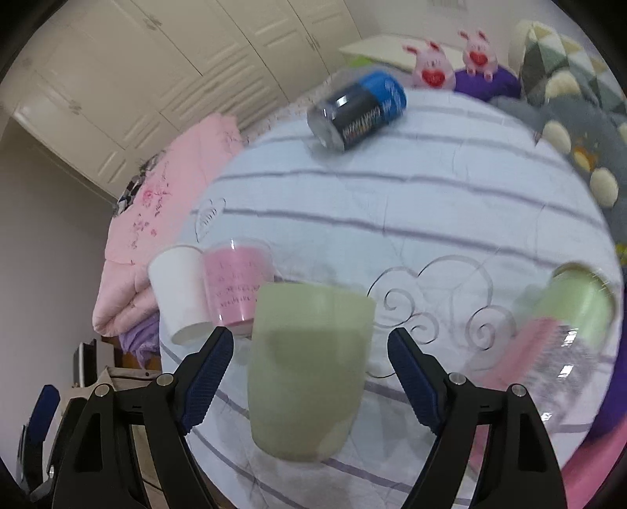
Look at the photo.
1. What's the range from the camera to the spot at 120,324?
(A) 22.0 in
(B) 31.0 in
B
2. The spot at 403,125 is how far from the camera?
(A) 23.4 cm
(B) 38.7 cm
A
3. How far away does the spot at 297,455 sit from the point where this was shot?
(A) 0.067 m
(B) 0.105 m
B
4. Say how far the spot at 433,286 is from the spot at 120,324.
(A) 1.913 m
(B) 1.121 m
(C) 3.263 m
B
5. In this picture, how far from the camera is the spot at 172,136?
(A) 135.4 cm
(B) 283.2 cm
A
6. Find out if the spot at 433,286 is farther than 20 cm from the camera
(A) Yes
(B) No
B
